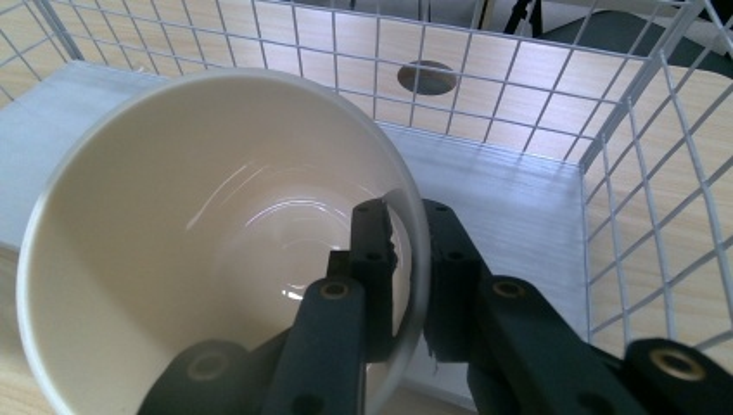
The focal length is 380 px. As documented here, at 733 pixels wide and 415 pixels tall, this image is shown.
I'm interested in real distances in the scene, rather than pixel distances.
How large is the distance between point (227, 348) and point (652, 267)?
9.16 inches

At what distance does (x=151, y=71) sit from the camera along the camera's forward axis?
312 mm

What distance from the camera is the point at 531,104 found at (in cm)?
29.2

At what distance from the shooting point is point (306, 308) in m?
0.066

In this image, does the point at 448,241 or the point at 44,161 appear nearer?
the point at 448,241

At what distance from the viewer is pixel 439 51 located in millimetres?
341

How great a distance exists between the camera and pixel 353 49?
13.39 inches

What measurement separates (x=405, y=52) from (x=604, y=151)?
0.644 ft

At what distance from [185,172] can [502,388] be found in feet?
0.441

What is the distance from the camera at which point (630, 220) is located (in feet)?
0.741

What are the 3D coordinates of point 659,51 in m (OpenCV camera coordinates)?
(0.136, -0.072, 0.172)

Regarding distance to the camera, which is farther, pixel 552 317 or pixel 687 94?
pixel 687 94

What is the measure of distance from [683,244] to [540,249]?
0.316 ft

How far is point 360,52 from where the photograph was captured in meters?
0.336

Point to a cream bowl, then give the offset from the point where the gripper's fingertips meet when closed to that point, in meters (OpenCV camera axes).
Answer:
(197,234), offset (-0.083, 0.006, 0.054)

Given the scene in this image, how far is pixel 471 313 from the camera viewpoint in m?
0.077

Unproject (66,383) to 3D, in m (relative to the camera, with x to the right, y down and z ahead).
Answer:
(-0.070, 0.041, 0.087)

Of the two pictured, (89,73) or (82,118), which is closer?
(82,118)
